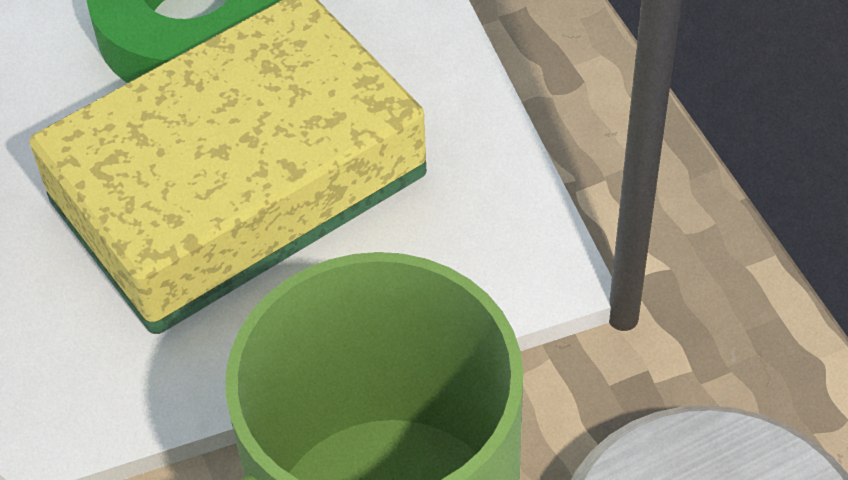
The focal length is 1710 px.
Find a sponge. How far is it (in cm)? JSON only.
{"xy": [230, 158], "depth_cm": 51.5}
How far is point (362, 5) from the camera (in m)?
0.595
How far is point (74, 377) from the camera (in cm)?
51.0
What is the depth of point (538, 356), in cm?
51.9
